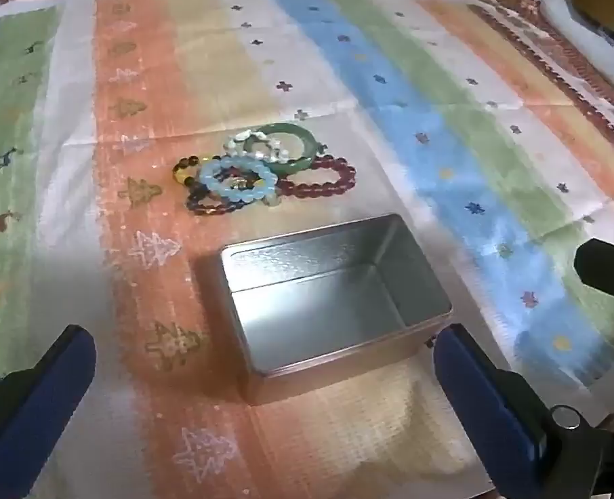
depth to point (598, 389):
29.2 centimeters.
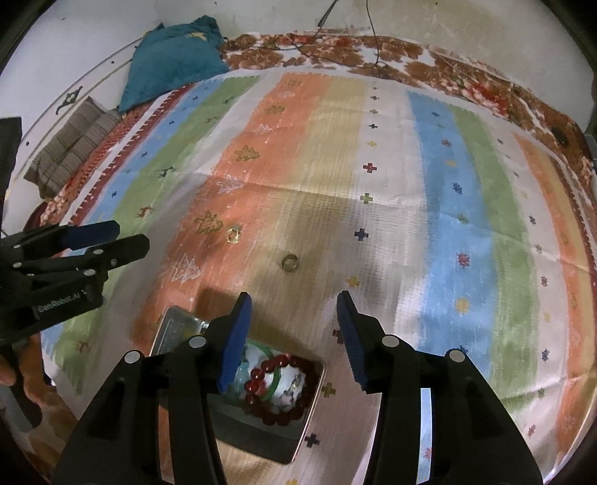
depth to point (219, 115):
41.6 centimeters.
